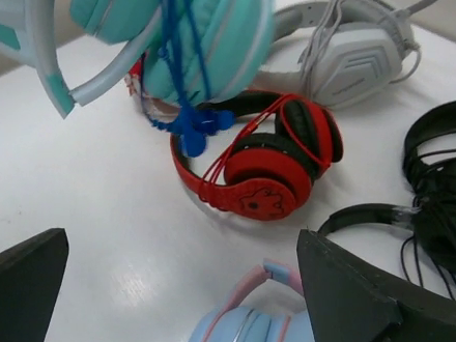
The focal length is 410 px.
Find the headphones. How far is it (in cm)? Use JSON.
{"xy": [271, 170], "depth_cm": 36.9}
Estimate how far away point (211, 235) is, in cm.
42.3
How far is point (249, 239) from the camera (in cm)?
41.5
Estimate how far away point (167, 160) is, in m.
0.492
